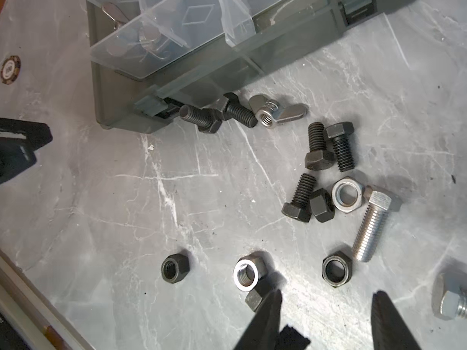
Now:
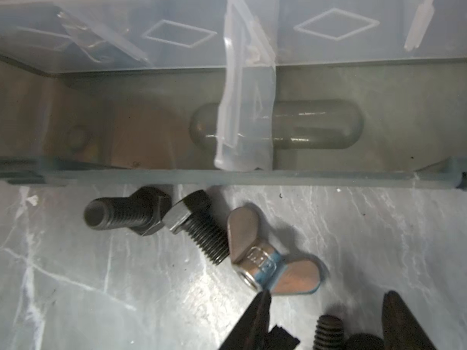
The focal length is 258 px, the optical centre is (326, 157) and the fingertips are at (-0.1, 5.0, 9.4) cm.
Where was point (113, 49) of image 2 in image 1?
[169, 44]
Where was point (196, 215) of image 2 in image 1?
[232, 101]
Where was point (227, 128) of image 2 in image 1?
[226, 26]
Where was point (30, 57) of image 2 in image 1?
[131, 69]
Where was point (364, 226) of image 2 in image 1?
[322, 76]
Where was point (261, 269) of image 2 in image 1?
[272, 109]
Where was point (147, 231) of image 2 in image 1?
[211, 129]
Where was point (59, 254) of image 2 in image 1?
[172, 166]
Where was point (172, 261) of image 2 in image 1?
[229, 143]
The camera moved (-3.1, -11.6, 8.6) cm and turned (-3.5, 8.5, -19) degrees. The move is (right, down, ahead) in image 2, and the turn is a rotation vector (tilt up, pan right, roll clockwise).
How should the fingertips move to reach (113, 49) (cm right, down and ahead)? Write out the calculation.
Same point in image 1: (169, 44)
Lens distortion: small
With the camera's turn undone = (169, 44) rotated by (3.5, -8.5, 19) degrees = (161, -46)
Parallax in y = -46 − 49 = -95 px
Pixels from centre = -46 − 157 = -203 px
Depth = (focal length × move down − pixels from centre × move ahead) ÷ parallax = (258 × (-11.6) − (-203) × 8.6) ÷ (-95) = (-2992.8 − (-1745.8)) ÷ (-95) = -1247 ÷ (-95) = 13.1 cm
Right of the camera ≈ -10.9 cm
Down from the camera ≈ -5.2 cm
Offset = (right, down, depth) − fingertips = (-10.9, -5.2, 13.1) − (-0.1, 5.0, 9.4) = (-10.8, -10.2, 3.7) cm
Between the fingers? no
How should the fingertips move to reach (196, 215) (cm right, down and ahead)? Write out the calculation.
Same point in image 1: (232, 101)
Lens distortion: small
With the camera's turn undone = (232, 101) rotated by (3.5, -8.5, 19) degrees = (213, 44)
Parallax in y = 44 − 215 = -171 px
Pixels from centre = 44 − 157 = -113 px
Depth = (focal length × move down − pixels from centre × move ahead) ÷ parallax = (258 × (-11.6) − (-113) × 8.6) ÷ (-171) = (-2992.8 − (-971.8)) ÷ (-171) = -2021 ÷ (-171) = 11.8 cm
Right of the camera ≈ -5.9 cm
Down from the camera ≈ 2.5 cm
Offset = (right, down, depth) − fingertips = (-5.9, 2.5, 11.8) − (-0.1, 5.0, 9.4) = (-5.8, -2.5, 2.4) cm
Between the fingers? no
